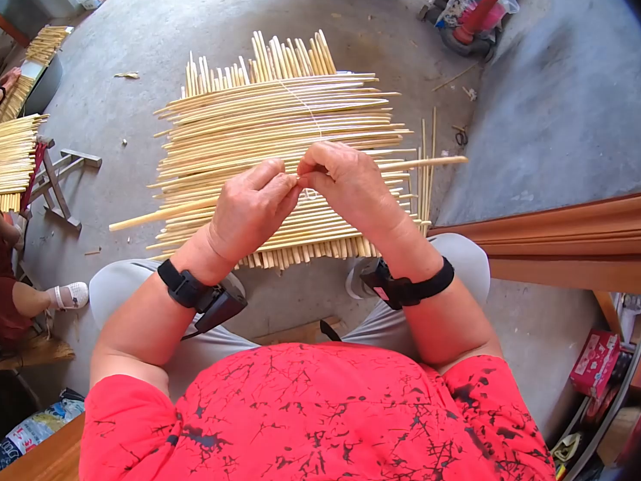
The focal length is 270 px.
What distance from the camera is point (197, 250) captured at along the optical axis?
0.872 feet

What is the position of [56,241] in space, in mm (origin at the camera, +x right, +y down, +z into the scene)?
(-1013, 16, 641)

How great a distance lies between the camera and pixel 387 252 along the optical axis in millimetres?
257

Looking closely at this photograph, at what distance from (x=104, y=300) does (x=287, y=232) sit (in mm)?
355

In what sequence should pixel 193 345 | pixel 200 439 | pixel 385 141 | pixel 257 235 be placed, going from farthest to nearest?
pixel 385 141 → pixel 193 345 → pixel 257 235 → pixel 200 439

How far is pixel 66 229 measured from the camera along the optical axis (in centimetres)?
65.2

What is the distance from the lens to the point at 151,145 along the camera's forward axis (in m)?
0.714

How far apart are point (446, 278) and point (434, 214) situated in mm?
604

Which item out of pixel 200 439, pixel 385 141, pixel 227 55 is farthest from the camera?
pixel 227 55

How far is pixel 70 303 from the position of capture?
608 mm

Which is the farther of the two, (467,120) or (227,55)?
(467,120)

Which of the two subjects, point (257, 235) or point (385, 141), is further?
point (385, 141)

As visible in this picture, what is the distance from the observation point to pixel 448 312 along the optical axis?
25.8 cm

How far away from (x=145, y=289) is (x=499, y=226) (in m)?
0.636

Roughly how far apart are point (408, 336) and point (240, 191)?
11.65 inches

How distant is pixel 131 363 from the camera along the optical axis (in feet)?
0.733

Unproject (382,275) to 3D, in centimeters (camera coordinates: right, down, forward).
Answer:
(7.5, 4.2, 31.4)

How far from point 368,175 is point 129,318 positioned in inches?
11.67

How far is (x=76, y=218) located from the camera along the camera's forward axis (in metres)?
0.660

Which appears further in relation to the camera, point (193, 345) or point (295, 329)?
point (295, 329)

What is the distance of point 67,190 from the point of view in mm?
666

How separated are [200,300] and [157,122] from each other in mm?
774

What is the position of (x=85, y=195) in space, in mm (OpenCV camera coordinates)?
(-857, -162, 681)
